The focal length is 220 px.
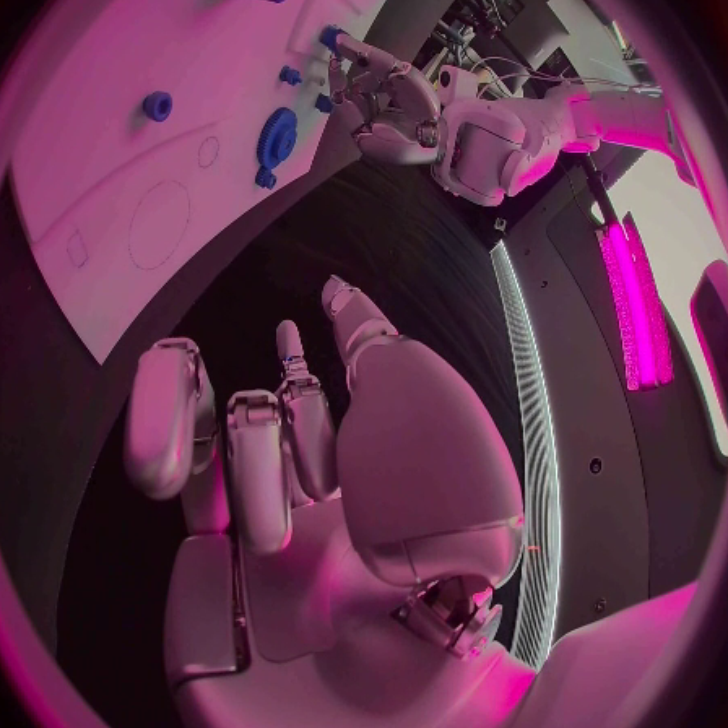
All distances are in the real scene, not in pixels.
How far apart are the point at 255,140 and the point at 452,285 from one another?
1.440 metres

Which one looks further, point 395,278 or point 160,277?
point 395,278

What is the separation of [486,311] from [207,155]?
1886 millimetres

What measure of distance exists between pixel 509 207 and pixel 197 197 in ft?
10.640

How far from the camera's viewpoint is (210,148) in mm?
119

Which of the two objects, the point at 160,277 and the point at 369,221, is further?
the point at 369,221

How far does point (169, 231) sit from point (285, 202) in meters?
0.264

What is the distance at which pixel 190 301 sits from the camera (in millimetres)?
222

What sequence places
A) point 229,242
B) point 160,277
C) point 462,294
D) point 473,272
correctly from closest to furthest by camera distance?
point 160,277
point 229,242
point 462,294
point 473,272

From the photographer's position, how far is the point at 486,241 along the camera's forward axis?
2.360 metres

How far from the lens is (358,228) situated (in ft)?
3.356

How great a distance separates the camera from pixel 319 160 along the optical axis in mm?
359

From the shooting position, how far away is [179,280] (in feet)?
0.586

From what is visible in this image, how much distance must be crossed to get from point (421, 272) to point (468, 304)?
1.551 feet

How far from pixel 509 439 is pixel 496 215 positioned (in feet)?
7.617

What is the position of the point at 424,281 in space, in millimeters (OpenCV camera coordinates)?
(346, -371, 1186)

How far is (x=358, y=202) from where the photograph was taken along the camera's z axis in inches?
44.23

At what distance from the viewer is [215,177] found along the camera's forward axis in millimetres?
146

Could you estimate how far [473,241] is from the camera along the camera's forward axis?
7.283ft

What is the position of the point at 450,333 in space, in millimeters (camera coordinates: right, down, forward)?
(476, -132, 1147)

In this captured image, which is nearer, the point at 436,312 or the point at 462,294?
the point at 436,312

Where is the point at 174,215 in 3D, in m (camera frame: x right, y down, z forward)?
(-0.153, -0.100, 0.123)

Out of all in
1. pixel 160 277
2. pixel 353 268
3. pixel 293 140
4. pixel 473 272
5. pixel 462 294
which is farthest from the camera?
pixel 473 272
